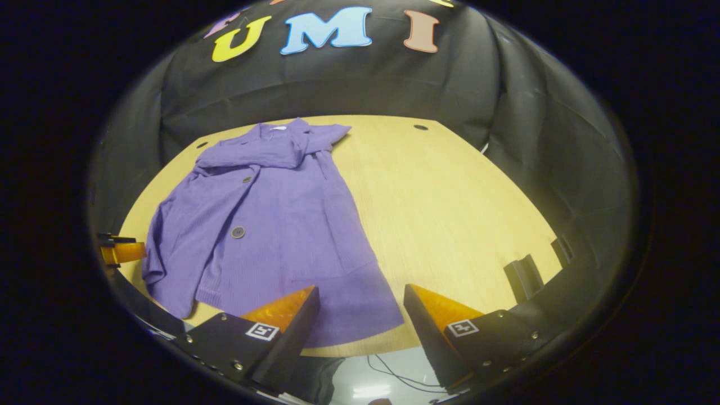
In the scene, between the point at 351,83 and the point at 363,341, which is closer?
the point at 363,341

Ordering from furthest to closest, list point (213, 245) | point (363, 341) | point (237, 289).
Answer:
point (213, 245) → point (237, 289) → point (363, 341)

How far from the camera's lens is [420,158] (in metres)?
0.391

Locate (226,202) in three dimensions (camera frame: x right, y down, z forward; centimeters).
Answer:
(-22.9, -0.9, 24.6)

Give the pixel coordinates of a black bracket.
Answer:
[523,275]

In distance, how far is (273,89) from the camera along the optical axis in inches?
19.69

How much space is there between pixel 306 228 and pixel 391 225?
0.117m

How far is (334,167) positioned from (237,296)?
284 millimetres

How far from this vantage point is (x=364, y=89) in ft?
1.827

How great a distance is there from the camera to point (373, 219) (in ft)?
0.836

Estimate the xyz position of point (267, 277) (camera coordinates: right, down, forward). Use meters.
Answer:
(-0.110, 0.094, 0.178)

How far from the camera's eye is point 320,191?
0.281m

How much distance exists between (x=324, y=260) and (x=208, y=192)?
0.961 ft

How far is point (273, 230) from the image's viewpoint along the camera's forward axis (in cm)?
22.6

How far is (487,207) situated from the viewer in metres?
0.282

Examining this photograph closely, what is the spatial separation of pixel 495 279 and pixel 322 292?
23.0 centimetres

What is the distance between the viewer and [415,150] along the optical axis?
423 millimetres

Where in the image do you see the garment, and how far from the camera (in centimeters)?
(270, 225), 23.1 centimeters

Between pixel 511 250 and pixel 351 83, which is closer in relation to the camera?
pixel 511 250
